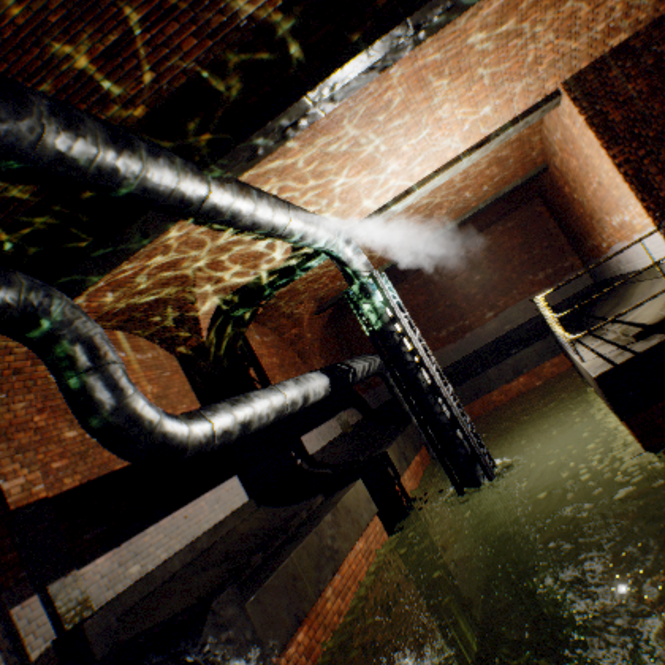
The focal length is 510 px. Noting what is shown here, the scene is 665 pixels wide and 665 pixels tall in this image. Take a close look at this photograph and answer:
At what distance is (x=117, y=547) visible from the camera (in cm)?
795

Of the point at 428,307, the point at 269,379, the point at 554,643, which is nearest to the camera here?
the point at 554,643

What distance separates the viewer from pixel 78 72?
4.25 m

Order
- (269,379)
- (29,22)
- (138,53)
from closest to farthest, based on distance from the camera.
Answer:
(29,22) → (138,53) → (269,379)

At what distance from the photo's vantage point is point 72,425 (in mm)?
8374

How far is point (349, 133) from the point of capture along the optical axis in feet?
23.9

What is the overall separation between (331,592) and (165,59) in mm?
6980

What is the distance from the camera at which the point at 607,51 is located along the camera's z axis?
822 centimetres

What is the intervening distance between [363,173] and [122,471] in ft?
20.6

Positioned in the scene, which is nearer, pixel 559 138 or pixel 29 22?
pixel 29 22

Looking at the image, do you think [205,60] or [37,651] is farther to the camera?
[37,651]

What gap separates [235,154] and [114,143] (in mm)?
1393

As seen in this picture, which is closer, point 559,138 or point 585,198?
point 559,138

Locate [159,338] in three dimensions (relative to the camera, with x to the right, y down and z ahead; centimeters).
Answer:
(-342, 7, 1082)

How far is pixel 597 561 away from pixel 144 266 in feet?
40.1

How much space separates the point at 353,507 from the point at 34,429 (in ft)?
16.6

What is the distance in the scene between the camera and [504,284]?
60.7ft

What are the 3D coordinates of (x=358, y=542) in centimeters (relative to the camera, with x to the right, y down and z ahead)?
(51, 355, 887)

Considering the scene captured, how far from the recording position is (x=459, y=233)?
17999mm

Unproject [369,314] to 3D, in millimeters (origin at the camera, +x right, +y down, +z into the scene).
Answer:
(797, -386, 10061)

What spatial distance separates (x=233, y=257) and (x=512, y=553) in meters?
7.47

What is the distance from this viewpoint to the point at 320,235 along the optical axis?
874 cm

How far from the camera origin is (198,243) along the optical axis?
835 cm
